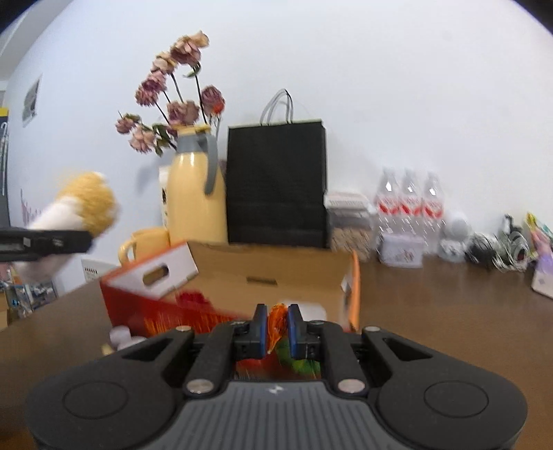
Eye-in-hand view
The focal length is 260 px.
<question>Which of these two is further from the camera: the spot at pixel (187, 238), the open cardboard box at (276, 262)?</question>
<answer>the spot at pixel (187, 238)</answer>
<question>Report the point-to-point distance between the spot at pixel (290, 235) and the open cardboard box at (276, 262). Give it in inches.</question>
<answer>7.2 in</answer>
<question>Of the spot at pixel (456, 316) and the spot at pixel (334, 50), which has the smaller depth?</question>
<answer>the spot at pixel (456, 316)</answer>
<question>Check whether the distance from the camera to the spot at pixel (374, 80) is below 39 in.</question>
<answer>yes</answer>
<question>Where along the depth axis is the spot at pixel (290, 235), counting from the camera? Give it in inches.</question>
<answer>24.5 in</answer>
